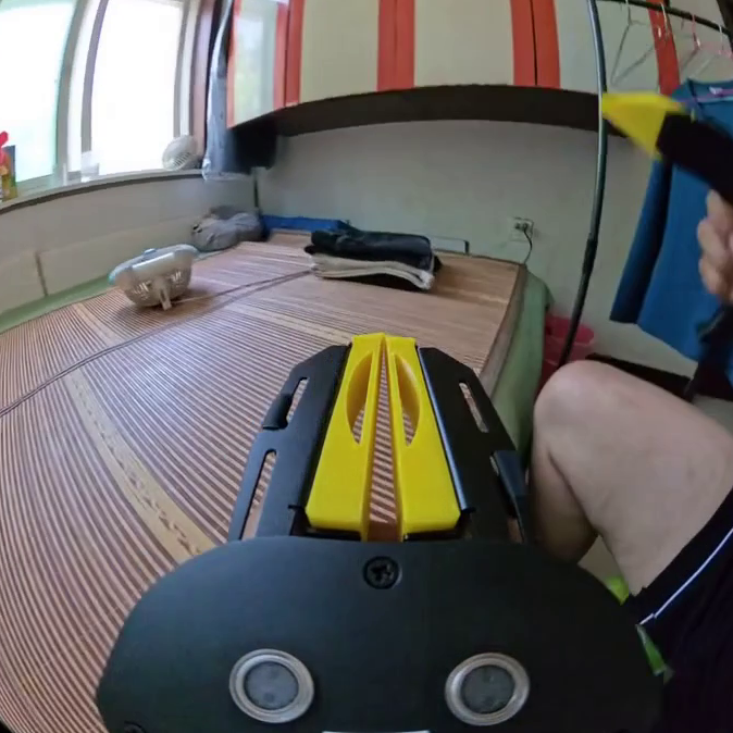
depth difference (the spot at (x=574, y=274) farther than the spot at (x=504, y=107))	383 millimetres
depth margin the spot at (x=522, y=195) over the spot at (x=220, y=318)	507 millimetres
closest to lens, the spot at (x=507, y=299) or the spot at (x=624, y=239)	the spot at (x=507, y=299)
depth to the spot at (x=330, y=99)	948 millimetres
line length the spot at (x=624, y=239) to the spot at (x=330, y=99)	1502 millimetres
